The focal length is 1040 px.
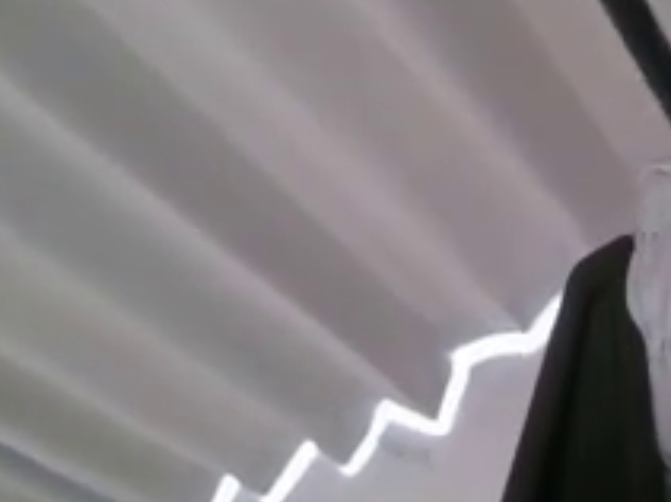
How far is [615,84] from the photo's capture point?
1.343 m

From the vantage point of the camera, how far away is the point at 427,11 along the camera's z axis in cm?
125.4

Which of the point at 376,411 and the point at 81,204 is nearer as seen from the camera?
the point at 81,204

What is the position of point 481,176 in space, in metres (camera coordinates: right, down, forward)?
(0.207, -0.104, 1.430)

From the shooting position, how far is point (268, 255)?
1494mm

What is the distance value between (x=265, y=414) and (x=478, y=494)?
1.260ft

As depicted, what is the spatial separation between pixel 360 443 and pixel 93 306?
0.497m

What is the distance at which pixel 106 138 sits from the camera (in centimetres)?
135.2

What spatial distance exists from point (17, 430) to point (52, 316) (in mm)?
243

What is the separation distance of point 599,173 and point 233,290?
21.65 inches

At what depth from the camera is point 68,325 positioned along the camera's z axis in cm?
153.9

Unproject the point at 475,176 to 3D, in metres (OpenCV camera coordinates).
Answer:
(0.198, -0.103, 1.430)

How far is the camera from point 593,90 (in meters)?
1.359

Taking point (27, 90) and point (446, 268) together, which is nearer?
point (27, 90)

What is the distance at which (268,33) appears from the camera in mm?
1271

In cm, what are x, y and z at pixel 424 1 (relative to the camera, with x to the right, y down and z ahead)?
(11.0, -29.7, 124.5)

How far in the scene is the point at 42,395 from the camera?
1630 millimetres

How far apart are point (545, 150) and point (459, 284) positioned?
0.281 meters

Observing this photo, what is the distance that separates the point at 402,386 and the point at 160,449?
0.402m

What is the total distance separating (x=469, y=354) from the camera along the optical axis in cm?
167.4
